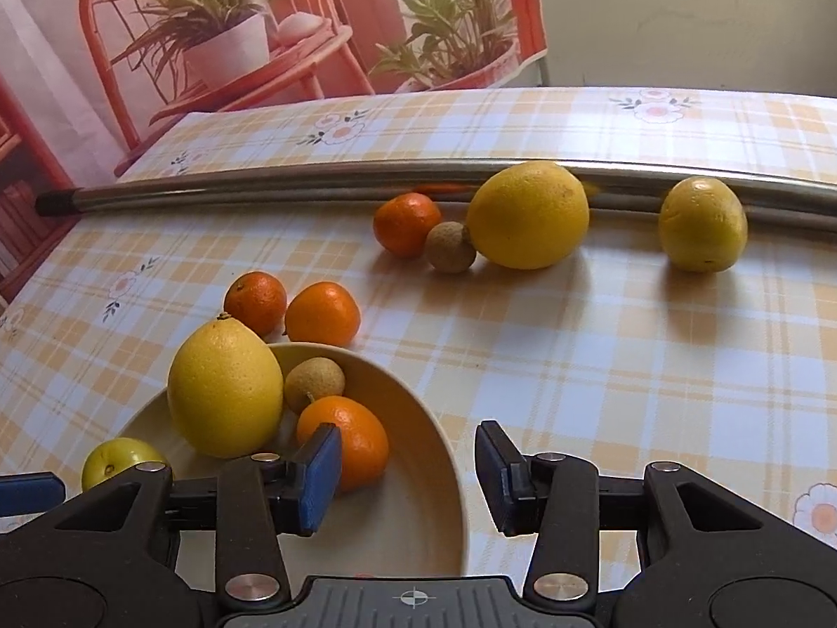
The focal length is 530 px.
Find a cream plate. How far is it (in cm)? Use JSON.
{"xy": [418, 438], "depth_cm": 20.6}
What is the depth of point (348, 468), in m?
0.196
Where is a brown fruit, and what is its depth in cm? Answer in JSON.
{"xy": [450, 247], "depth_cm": 27.8}
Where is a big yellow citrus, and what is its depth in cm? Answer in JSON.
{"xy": [225, 393], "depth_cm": 21.1}
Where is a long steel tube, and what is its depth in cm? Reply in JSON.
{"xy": [292, 178], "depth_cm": 37.1}
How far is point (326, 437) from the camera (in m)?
0.126
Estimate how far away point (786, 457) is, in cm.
16.7
